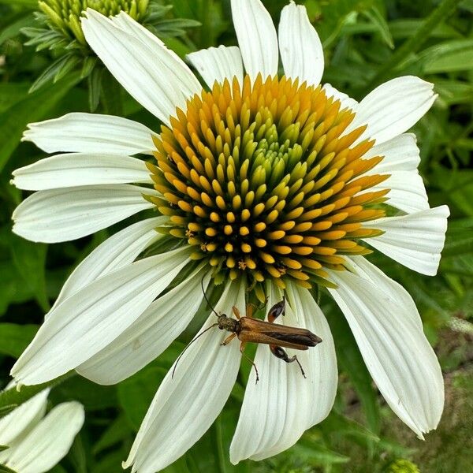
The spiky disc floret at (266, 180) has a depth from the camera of twelve centimetres.
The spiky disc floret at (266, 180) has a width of three centimetres.
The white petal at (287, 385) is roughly one centimetre across.
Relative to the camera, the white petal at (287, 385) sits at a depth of eleven centimetres.
